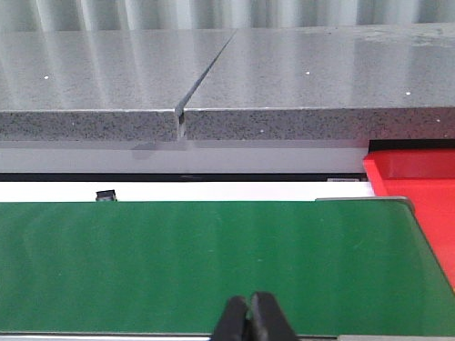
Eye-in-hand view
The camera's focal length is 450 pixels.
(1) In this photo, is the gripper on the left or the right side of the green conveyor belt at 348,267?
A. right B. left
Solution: B
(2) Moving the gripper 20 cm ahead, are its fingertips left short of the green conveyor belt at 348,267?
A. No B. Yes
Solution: A
